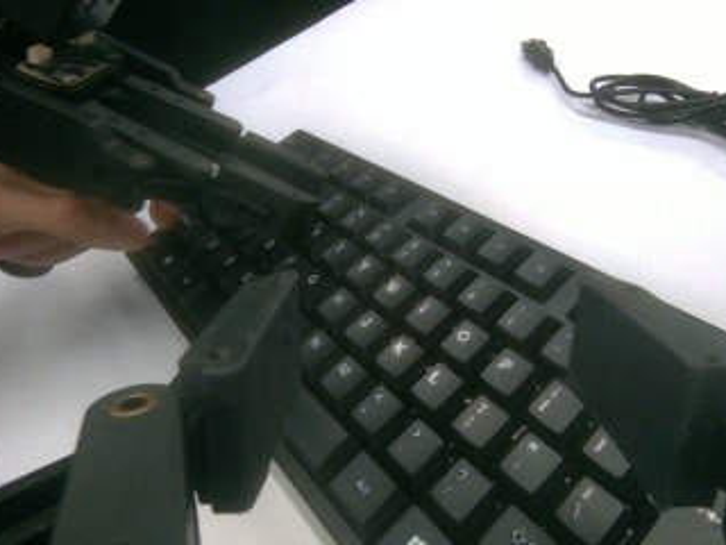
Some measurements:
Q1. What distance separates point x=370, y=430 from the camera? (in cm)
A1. Roughly 15.9 cm from the viewpoint.

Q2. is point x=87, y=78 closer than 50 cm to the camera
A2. yes

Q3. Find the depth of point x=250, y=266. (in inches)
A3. 9.4 in from the camera.

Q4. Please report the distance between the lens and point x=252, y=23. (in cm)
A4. I'd say 51.0 cm.

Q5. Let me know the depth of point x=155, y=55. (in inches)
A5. Roughly 18.9 in.

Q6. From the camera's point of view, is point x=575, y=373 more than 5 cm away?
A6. yes

